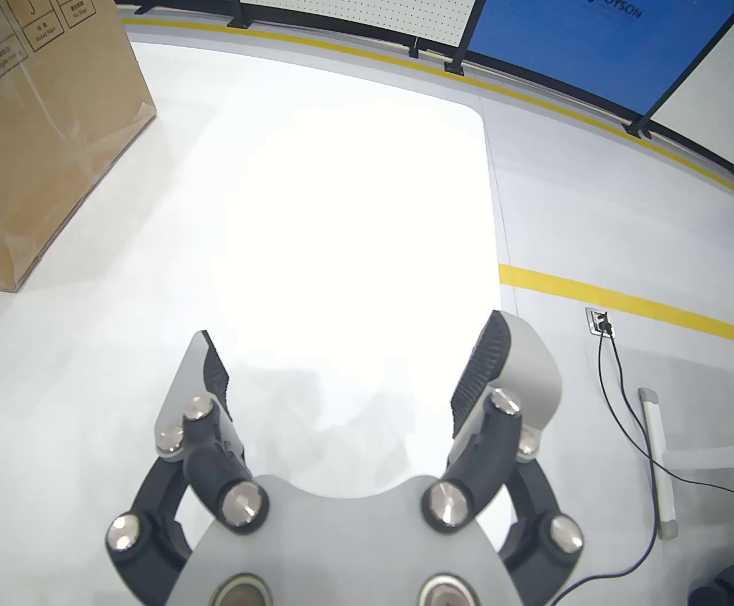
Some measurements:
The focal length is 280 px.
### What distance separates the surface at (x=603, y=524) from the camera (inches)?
27.3

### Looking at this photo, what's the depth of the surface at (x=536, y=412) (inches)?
3.0

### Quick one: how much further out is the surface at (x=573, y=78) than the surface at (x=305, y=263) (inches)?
60.4

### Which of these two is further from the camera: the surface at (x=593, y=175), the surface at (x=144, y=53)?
surface at (x=593, y=175)

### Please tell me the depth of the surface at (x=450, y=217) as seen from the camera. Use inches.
11.1

